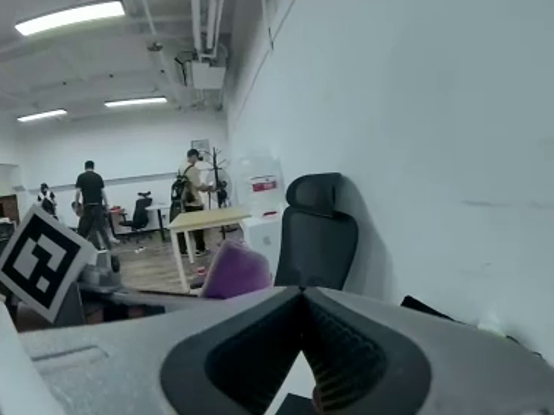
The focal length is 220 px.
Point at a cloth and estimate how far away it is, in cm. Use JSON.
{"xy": [233, 271], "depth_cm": 19.3}
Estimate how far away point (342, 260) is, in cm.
73.7
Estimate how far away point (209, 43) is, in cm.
225.1
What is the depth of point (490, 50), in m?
0.328
